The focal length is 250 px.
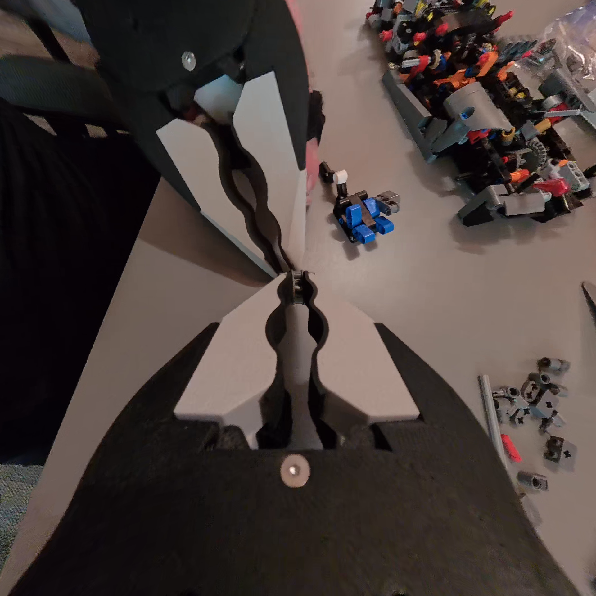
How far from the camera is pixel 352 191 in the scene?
0.664ft

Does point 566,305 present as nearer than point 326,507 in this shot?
No

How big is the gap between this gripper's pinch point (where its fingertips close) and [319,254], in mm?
39

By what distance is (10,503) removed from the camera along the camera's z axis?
70.4 cm

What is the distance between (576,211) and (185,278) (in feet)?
1.092

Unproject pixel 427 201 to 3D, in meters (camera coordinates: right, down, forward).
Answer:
(0.107, -0.080, 0.207)

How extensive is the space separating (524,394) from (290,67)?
232 mm

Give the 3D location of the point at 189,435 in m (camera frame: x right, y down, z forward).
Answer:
(-0.026, 0.032, 0.059)

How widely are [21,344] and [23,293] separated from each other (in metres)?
0.034

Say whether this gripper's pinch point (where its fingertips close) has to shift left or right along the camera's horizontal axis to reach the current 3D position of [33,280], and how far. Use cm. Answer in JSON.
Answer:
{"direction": "left", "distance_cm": 18.0}

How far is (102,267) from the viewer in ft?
0.711

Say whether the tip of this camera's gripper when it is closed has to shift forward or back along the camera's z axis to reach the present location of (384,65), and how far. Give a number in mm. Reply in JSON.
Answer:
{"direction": "forward", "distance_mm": 94}

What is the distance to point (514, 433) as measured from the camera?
16.3 cm

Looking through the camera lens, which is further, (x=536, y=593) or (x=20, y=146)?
(x=20, y=146)

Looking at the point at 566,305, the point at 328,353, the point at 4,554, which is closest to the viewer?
the point at 328,353

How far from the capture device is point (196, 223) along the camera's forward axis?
180 mm

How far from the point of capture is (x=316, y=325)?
105 millimetres

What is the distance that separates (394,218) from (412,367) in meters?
0.155

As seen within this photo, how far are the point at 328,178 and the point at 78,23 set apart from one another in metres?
0.264

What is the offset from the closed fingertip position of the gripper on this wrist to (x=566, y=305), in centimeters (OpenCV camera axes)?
(20.8, 2.1, 4.2)

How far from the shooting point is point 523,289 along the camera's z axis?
194mm

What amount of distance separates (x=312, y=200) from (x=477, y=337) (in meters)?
0.157

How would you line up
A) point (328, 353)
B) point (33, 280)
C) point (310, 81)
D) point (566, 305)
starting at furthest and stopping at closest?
point (310, 81) > point (566, 305) > point (33, 280) > point (328, 353)

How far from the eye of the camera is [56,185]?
0.198 meters

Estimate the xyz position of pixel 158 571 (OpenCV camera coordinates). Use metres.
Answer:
(-0.021, 0.041, 0.038)

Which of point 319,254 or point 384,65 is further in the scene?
point 384,65

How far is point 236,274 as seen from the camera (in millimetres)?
173
